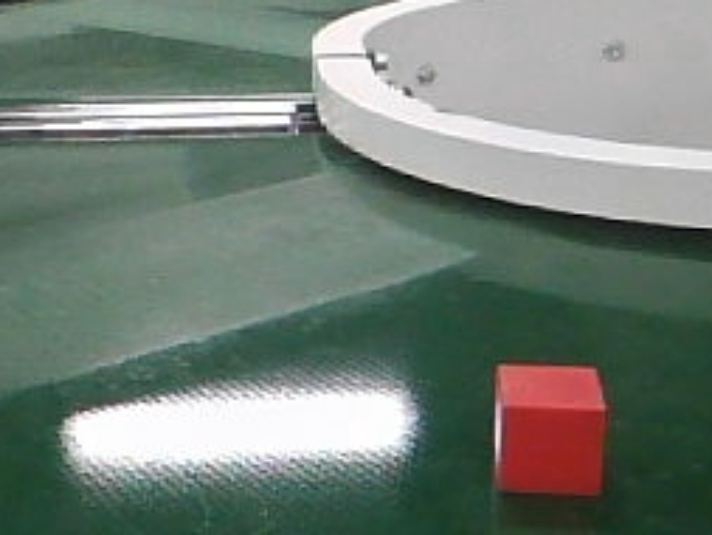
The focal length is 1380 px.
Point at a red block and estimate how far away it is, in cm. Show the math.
Position in the image: (547, 404)
Endpoints: (551, 367), (551, 494)
Span in pixels = 494 - 367 = 127 px
True span ~ 4.7 cm
Distance = focal length * true span / span in pixels = 1380 * 4.7 / 127 = 51.1 cm
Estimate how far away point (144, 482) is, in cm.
52.0
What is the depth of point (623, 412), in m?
0.555
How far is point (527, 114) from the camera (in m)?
1.284
